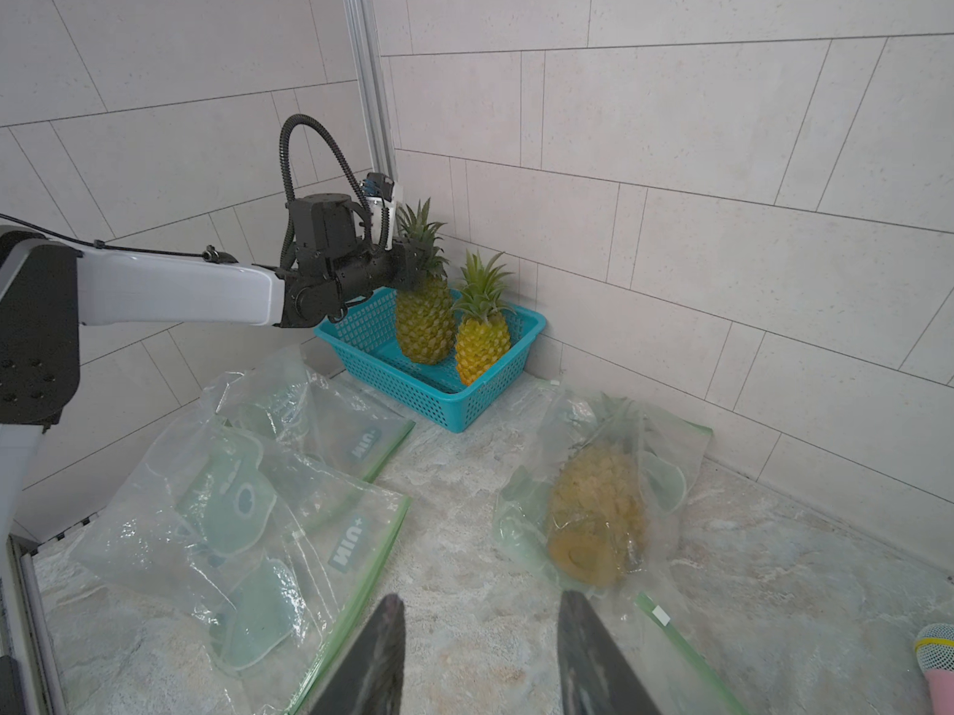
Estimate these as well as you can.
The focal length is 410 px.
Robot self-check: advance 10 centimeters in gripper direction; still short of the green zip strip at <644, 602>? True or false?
true
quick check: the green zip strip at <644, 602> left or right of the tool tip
right
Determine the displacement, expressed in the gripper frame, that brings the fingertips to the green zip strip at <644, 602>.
right: 17.8 centimeters / down: 32.6 centimeters / forward: 24.4 centimeters
